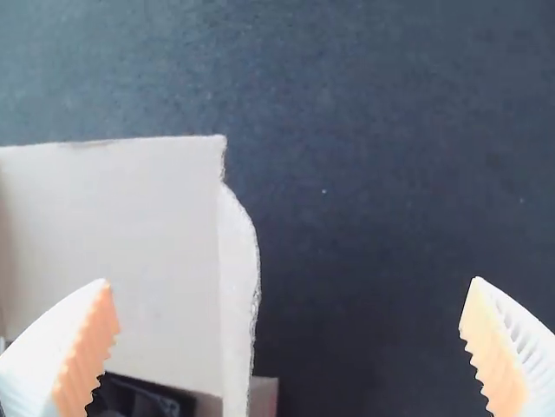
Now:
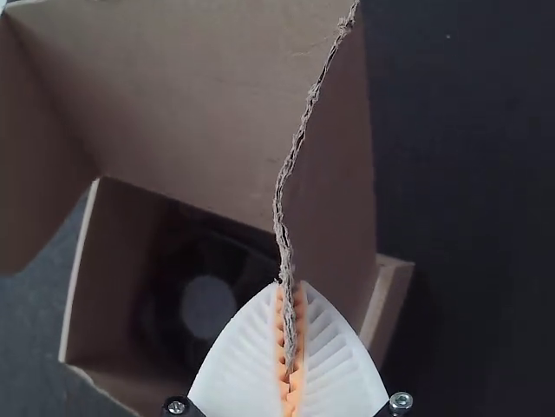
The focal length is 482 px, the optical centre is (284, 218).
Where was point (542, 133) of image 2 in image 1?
[415, 282]
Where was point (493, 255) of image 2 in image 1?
[367, 398]
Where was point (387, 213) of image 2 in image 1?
[265, 367]
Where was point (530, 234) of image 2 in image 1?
[402, 377]
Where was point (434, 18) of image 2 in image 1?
[309, 172]
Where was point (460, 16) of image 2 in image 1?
[336, 168]
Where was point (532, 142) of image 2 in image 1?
[404, 293]
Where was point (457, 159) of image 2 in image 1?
[329, 316]
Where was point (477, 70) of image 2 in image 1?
[350, 226]
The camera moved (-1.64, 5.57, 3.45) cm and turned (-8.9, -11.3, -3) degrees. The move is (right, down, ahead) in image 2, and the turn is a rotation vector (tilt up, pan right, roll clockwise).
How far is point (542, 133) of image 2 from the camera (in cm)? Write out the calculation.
In image 1: (415, 282)
Lens distortion: too large to triangulate
Depth by eye ~ 25.2 cm
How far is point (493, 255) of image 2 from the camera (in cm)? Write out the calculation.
In image 1: (367, 398)
Lens distortion: too large to triangulate
Depth by eye ~ 25.8 cm
